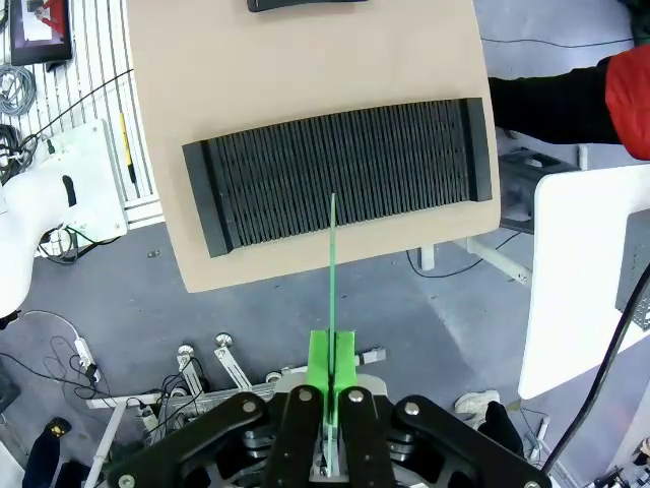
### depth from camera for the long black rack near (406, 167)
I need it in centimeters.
57.1 cm

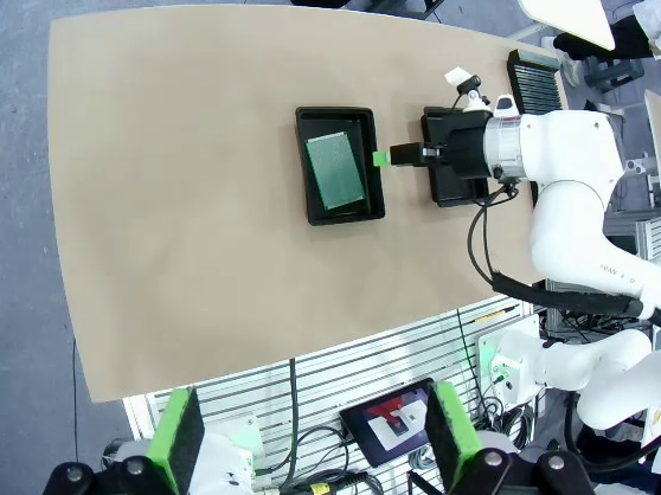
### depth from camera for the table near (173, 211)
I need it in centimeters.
58.8 cm

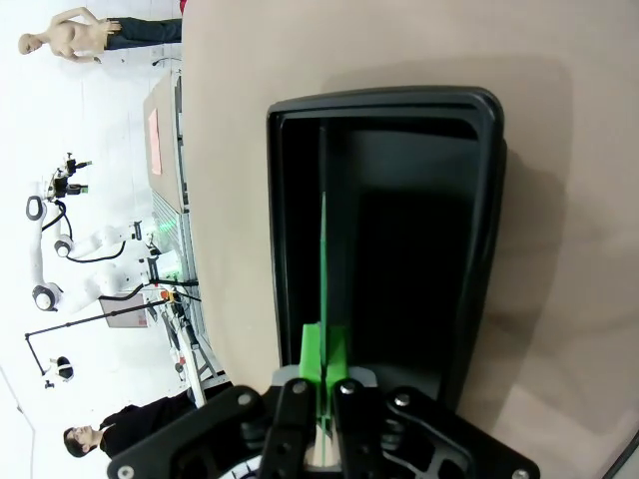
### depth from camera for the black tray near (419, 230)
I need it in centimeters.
15.2 cm

